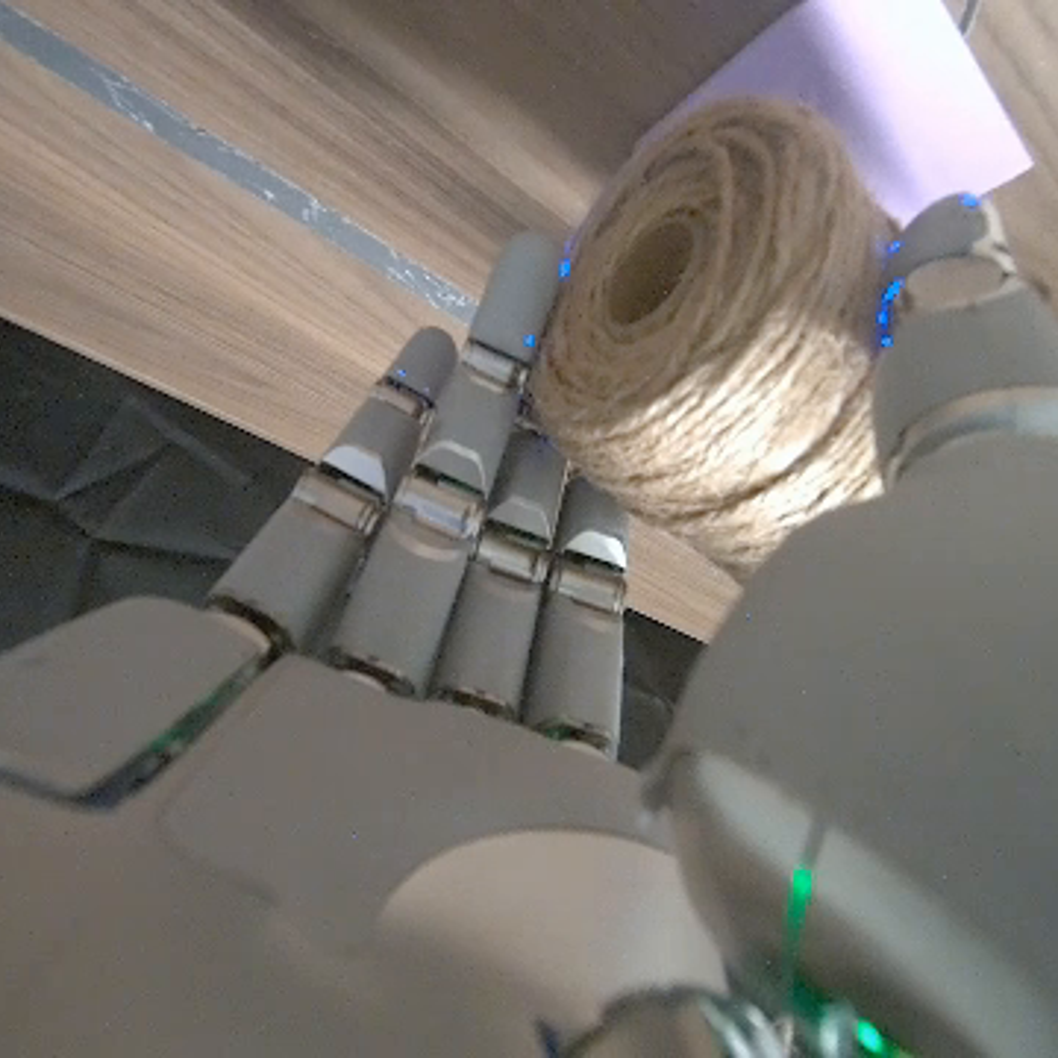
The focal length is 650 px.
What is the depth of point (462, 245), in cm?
26.1
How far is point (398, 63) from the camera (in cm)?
19.8
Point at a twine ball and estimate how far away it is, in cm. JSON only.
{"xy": [712, 339], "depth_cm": 9.5}
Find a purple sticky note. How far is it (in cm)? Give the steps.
Location: (862, 57)
Opposite edges: (741, 51), (1020, 145)
Apparent size = √((1020 − 741)² + (145 − 51)²) = 294 px
Real size ≈ 7.9 cm
Depth = focal length × real size / apparent size = 650 × 7.9 / 294 = 17.5 cm
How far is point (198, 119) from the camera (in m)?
0.235
